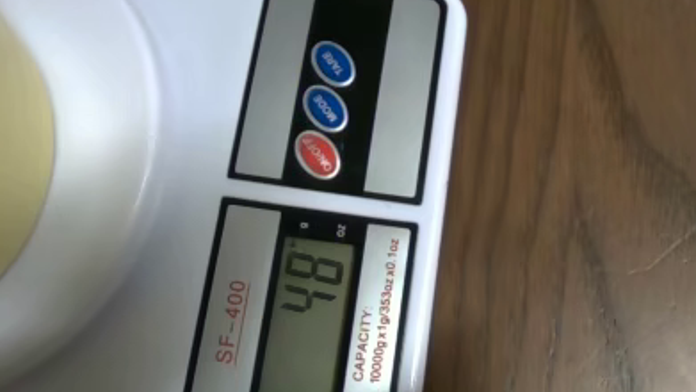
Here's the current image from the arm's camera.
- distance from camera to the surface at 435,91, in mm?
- approximately 174 millimetres
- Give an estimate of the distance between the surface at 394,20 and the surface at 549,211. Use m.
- approximately 0.075 metres
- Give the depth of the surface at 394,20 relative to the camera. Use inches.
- approximately 7.1 inches
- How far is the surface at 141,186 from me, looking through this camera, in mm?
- approximately 164 millimetres
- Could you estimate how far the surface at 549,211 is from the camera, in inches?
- approximately 6.8 inches
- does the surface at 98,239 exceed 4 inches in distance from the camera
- yep
